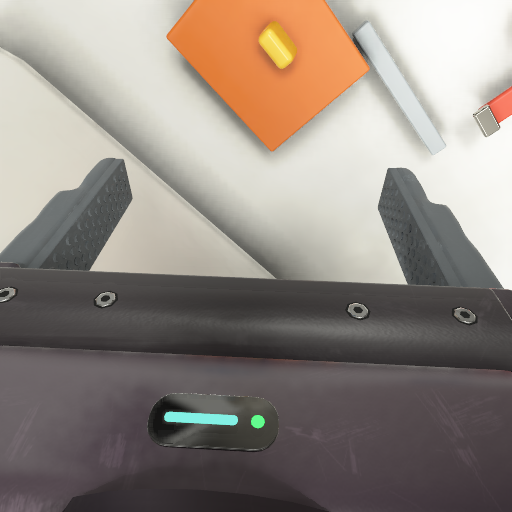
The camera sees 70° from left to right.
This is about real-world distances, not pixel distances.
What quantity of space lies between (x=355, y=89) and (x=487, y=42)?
0.106m

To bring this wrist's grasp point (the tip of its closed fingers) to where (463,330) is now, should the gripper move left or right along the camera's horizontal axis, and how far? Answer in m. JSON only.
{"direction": "right", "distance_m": 0.040}

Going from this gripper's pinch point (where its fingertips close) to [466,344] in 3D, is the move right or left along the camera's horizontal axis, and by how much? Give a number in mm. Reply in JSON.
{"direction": "right", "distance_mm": 39}

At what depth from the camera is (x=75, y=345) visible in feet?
0.218

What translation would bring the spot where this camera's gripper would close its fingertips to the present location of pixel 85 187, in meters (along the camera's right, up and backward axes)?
(-0.062, -0.007, 0.026)

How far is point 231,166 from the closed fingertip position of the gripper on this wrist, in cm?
22.2

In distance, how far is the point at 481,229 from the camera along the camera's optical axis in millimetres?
405

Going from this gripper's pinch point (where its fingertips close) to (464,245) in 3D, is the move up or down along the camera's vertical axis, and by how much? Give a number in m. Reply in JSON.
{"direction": "down", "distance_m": 0.029}

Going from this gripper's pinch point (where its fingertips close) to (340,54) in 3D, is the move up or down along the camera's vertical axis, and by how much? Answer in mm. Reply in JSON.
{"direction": "up", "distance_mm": 118}

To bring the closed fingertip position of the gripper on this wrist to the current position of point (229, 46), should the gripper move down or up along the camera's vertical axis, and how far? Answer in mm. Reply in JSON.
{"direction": "up", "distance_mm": 124}

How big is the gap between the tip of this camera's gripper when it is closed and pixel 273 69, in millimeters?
163

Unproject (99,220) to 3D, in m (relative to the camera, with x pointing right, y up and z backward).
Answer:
(-0.057, 0.013, -0.134)

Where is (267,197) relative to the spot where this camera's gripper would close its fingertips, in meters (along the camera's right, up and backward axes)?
(0.013, 0.031, -0.233)

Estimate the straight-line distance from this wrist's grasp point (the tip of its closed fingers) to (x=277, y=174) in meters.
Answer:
0.223

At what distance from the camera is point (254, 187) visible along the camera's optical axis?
1.269 feet

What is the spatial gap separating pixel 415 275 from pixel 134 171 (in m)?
0.276

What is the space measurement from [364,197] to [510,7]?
0.185m

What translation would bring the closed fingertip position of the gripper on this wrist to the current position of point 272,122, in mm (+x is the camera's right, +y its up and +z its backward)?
(15, 80, -144)

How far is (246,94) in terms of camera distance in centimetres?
29.2

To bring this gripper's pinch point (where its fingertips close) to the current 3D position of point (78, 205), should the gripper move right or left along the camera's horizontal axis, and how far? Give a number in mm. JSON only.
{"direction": "left", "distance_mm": 60}
